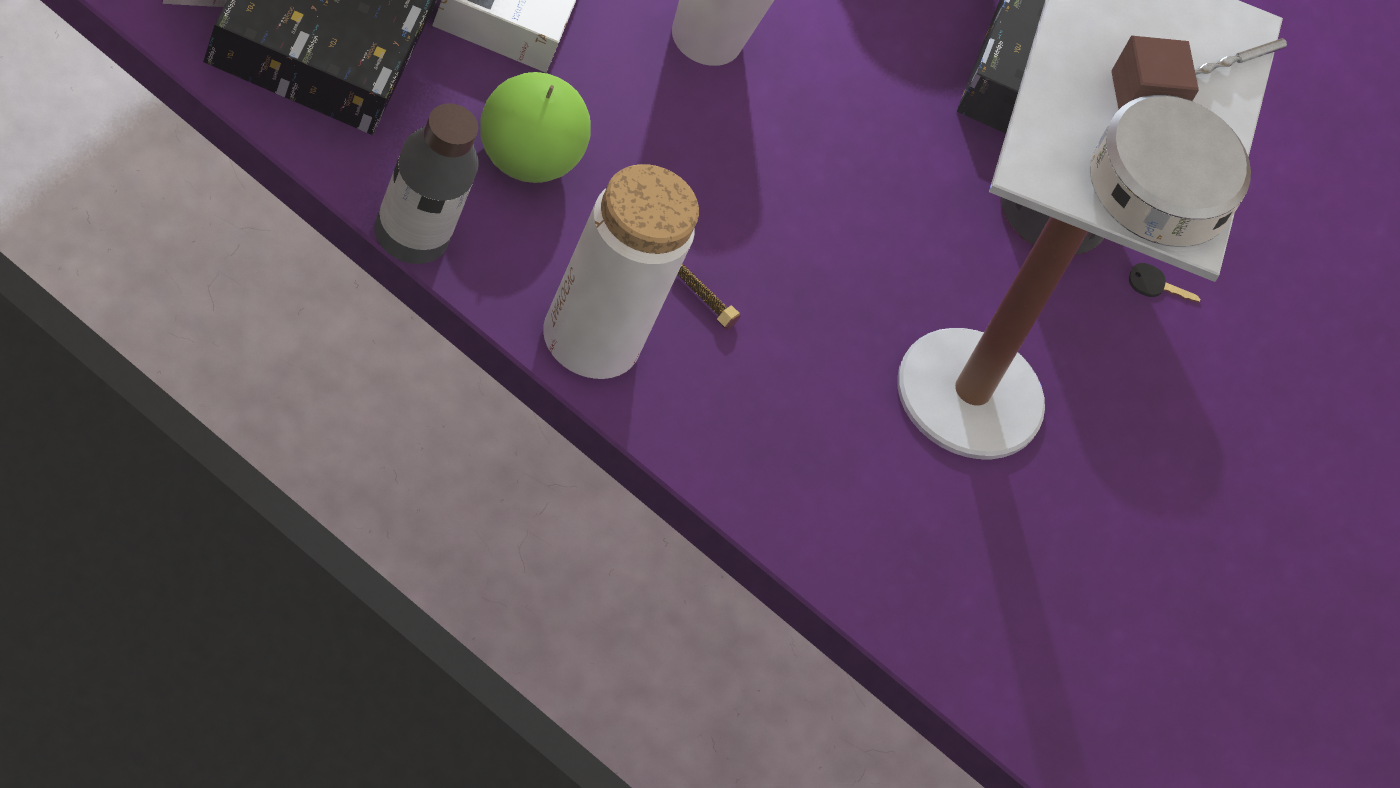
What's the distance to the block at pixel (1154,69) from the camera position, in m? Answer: 2.54
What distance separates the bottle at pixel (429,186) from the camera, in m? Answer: 2.69
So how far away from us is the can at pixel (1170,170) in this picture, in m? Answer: 2.50
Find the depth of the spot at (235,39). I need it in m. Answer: 2.77
